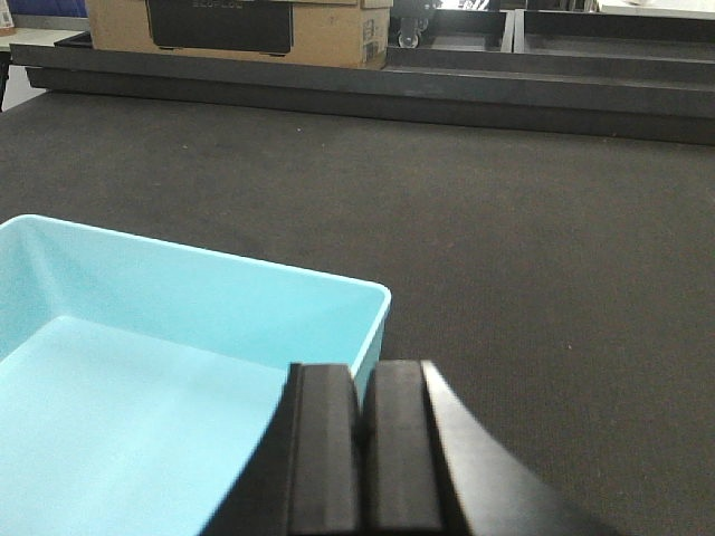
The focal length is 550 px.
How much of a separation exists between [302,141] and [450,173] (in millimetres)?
241

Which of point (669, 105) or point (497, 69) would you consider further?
point (497, 69)

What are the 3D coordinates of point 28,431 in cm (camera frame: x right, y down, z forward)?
(-24.0, 13.3, 40.7)

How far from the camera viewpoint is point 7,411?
16.64 inches

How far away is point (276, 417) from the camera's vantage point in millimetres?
95

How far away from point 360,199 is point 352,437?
630mm

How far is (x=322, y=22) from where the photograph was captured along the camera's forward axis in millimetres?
909

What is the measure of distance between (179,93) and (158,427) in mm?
743

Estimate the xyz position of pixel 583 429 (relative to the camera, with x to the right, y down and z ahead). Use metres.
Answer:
(0.164, 0.131, 0.408)

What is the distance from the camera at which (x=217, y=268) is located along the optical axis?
1.399 ft

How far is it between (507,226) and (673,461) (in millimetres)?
320

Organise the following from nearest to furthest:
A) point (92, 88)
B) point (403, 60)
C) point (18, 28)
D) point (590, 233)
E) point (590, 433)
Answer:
point (590, 433), point (590, 233), point (92, 88), point (403, 60), point (18, 28)

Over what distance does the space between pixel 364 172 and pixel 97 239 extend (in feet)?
1.321

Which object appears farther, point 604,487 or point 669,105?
point 669,105

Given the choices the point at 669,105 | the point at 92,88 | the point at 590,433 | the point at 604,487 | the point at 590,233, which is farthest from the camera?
the point at 92,88

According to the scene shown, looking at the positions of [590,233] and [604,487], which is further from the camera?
[590,233]

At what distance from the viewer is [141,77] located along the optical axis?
100.2 centimetres

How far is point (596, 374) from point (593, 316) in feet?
0.250

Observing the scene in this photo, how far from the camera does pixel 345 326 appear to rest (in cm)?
41.5

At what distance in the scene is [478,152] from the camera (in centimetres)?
82.6

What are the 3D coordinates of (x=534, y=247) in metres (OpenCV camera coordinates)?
(0.194, -0.003, 0.614)

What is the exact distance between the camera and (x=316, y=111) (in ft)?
3.151

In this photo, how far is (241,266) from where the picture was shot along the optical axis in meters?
0.417
